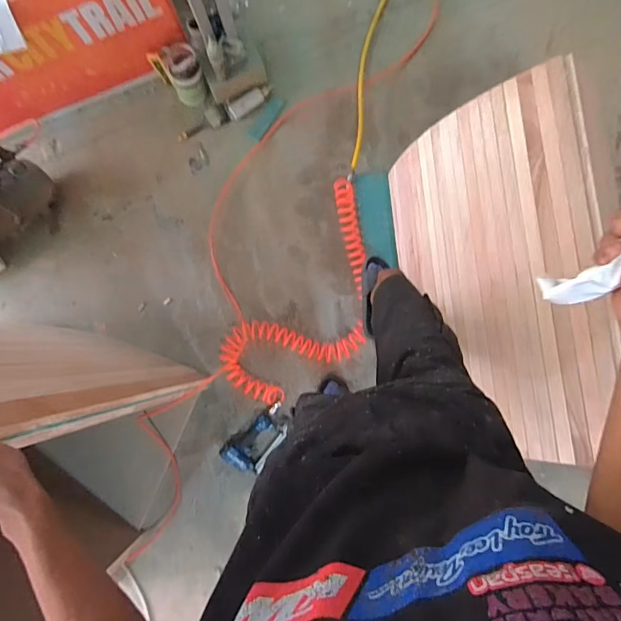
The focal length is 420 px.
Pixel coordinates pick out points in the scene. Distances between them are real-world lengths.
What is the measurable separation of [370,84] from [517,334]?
1.051 metres

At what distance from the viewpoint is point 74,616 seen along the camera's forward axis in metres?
0.402

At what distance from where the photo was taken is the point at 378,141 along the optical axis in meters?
1.479

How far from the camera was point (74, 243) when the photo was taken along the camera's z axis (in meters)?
1.512

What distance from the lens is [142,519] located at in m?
1.389

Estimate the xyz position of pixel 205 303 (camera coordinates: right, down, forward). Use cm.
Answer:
(-36.6, -2.3, 147.6)

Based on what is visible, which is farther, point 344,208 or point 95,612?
point 344,208

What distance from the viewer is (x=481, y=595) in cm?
24.3

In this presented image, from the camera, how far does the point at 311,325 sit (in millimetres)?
1462

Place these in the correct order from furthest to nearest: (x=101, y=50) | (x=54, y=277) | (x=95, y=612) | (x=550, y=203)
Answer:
(x=54, y=277) > (x=101, y=50) > (x=550, y=203) > (x=95, y=612)

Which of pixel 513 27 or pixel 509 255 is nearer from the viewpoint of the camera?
pixel 509 255

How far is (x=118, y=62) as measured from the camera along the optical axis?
56.23 inches

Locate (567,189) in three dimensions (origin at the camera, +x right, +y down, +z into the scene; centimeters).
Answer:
(53.2, -25.0, 87.5)

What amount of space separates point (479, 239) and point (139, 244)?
44.18 inches

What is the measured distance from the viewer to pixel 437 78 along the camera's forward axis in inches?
61.86

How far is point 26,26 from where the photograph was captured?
3.847ft

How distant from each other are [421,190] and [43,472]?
55.15 inches

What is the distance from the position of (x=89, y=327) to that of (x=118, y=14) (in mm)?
990

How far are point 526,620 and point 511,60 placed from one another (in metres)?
1.824

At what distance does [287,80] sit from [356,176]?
429 mm

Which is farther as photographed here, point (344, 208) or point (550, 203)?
point (344, 208)

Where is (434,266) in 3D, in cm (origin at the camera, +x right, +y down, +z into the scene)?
(33.9, -11.9, 115.7)

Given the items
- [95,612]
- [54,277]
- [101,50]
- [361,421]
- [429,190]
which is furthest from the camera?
[54,277]
